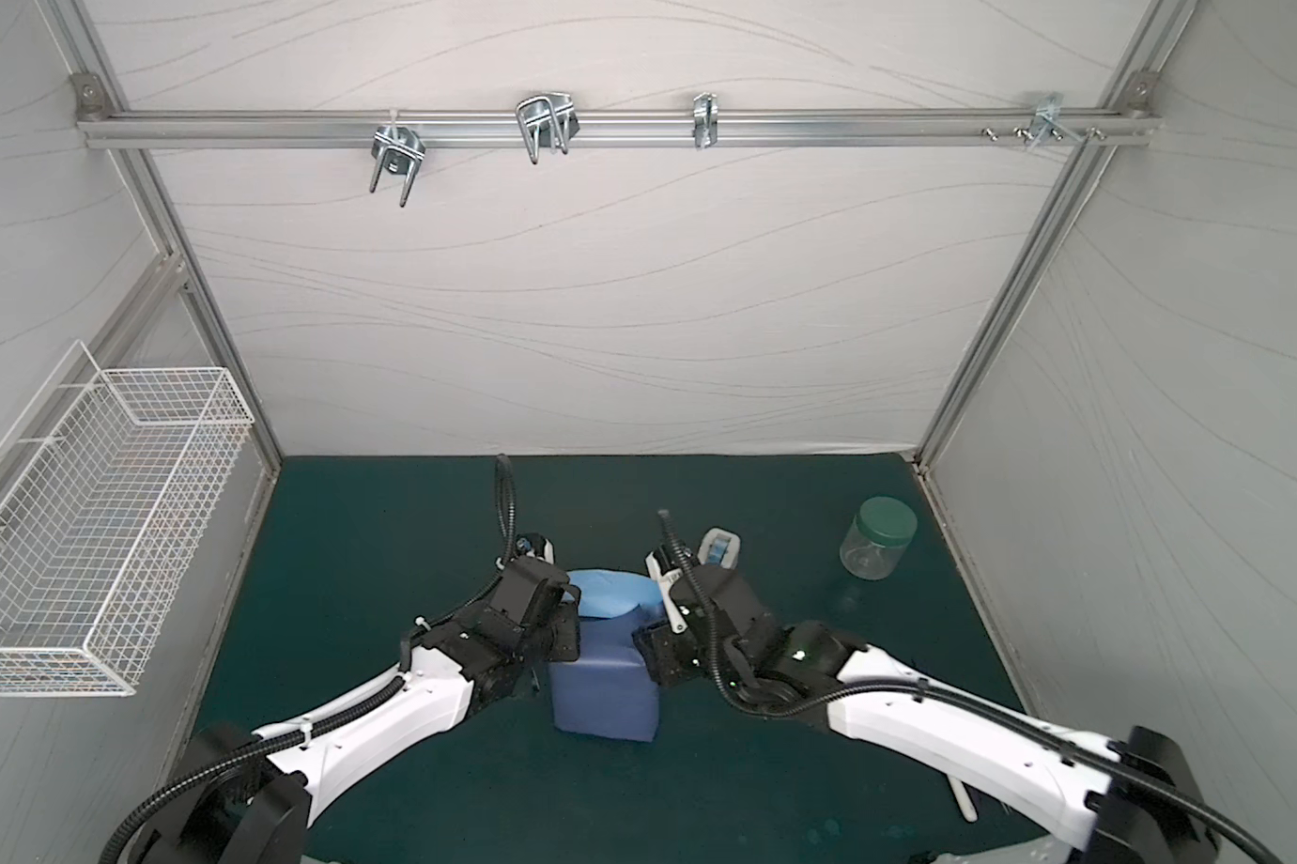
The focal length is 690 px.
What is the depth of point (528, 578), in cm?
66.0
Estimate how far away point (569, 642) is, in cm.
78.1
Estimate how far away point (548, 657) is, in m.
0.75
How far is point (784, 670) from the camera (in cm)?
57.8
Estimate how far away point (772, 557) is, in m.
1.10
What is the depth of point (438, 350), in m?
1.10
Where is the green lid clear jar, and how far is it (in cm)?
(875, 546), 102.7 cm
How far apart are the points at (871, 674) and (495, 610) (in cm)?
33.8
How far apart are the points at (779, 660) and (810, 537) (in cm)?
52.8
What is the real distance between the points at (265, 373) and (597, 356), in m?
0.55
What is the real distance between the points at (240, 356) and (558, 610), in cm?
75.7
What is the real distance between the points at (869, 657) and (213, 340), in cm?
100.7
